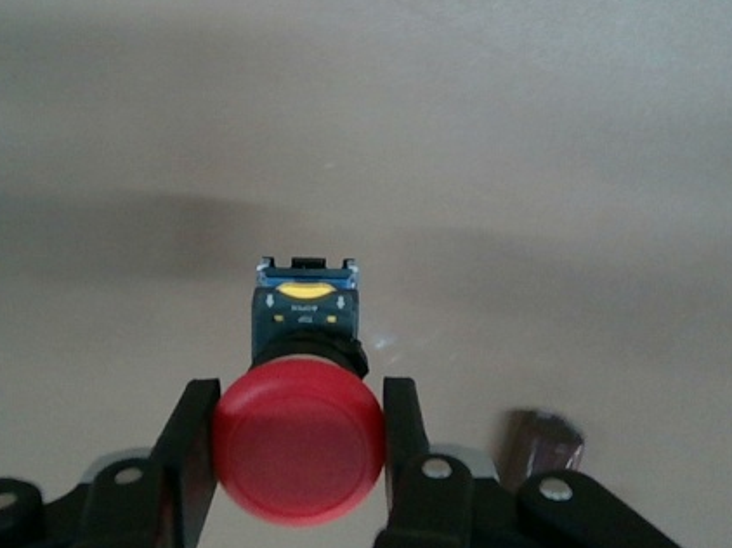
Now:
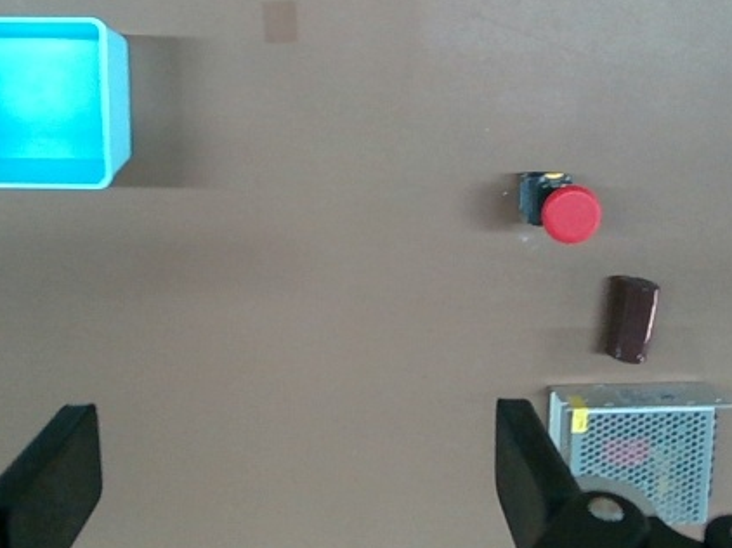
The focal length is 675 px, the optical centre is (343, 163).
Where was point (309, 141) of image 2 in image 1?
[24, 155]
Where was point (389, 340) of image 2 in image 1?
hidden
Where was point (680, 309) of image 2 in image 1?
[614, 462]
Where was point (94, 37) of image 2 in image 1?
out of view
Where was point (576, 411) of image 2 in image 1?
out of view
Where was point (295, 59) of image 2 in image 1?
[0, 12]
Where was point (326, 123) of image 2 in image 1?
[55, 129]
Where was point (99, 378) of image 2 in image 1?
out of view
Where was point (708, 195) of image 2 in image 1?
[680, 298]
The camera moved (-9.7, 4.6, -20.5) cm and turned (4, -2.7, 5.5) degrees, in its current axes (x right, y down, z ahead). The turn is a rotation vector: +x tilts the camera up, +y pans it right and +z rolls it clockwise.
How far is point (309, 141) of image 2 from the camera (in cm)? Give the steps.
In image 1: (24, 155)
Lens distortion: small
Without the rotation = (24, 155) rotated by (-4, 2.7, -5.5) degrees = (64, 230)
Parallax in x = 64 - 309 = -245 px
Pixels from centre = 64 - 343 = -279 px
Depth = (focal length · move right - pixels from centre · move ahead) / parallax = (675 · (-9.7) - (-279) · (-20.5)) / (-245) = (-6547.5 - 5719.5) / (-245) = -12267 / (-245) = 50.1 cm
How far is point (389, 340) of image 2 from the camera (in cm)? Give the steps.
In image 1: hidden, so can't triangulate
Depth by eye ≈ 52.3 cm
